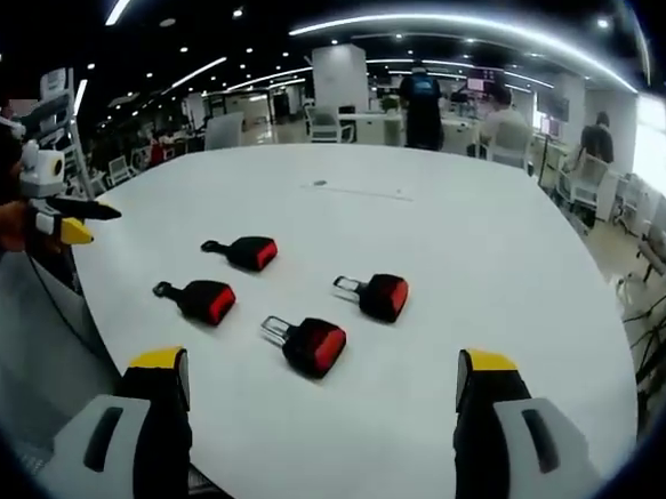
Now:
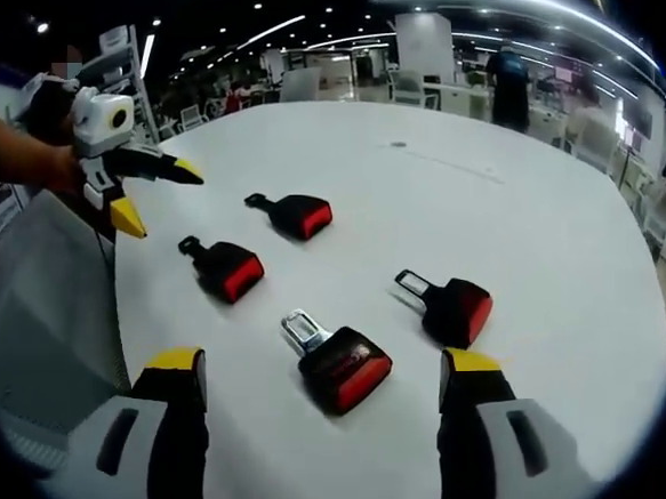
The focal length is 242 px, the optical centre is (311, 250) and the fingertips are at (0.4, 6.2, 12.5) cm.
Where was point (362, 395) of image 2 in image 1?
[331, 358]
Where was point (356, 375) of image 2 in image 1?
[323, 343]
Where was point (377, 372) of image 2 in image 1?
[339, 341]
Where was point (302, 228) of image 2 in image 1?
[256, 262]
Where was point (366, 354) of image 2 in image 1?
[328, 331]
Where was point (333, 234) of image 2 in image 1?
[280, 264]
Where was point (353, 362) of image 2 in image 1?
[319, 335]
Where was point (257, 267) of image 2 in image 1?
[230, 295]
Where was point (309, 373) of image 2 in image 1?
[291, 354]
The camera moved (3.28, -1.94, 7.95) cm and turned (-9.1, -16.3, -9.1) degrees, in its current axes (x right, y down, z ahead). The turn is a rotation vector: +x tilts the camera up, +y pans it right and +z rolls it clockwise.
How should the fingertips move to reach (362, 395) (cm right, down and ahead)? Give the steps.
Match in image 1: (331, 358)
Lens distortion: too large to triangulate
Depth ≈ 13.4 cm
Right of the camera ≈ 3.3 cm
Down from the camera ≈ 9.4 cm
Offset = (right, down, depth) − fingertips = (3.3, 9.4, 13.4) − (0.4, 6.2, 12.5) = (2.9, 3.2, 0.9) cm
Would closing now pinch that exact spot? no
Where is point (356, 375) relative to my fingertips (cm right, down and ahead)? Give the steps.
Match in image 1: (323, 343)
Lens distortion: too large to triangulate
Depth ≈ 13.4 cm
Right of the camera ≈ 2.8 cm
Down from the camera ≈ 7.7 cm
Offset = (right, down, depth) − fingertips = (2.8, 7.7, 13.4) − (0.4, 6.2, 12.5) = (2.4, 1.5, 0.9) cm
Would closing now pinch that exact spot? maybe
